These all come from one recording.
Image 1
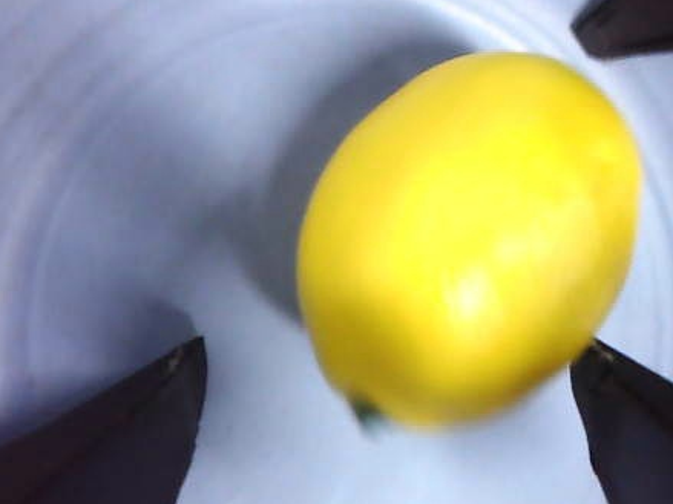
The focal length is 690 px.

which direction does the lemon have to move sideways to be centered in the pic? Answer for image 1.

left

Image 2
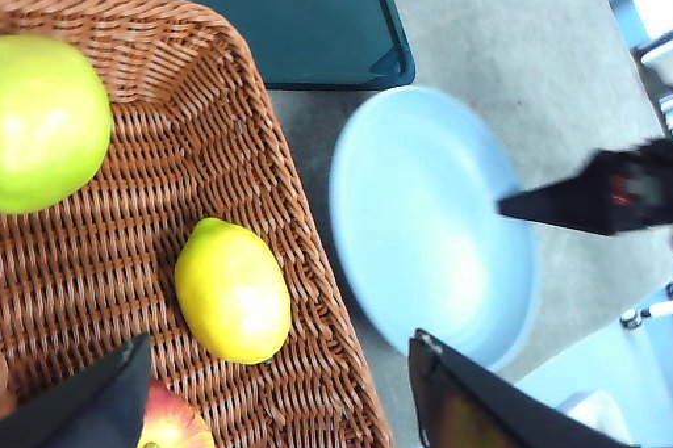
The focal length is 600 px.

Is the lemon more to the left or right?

left

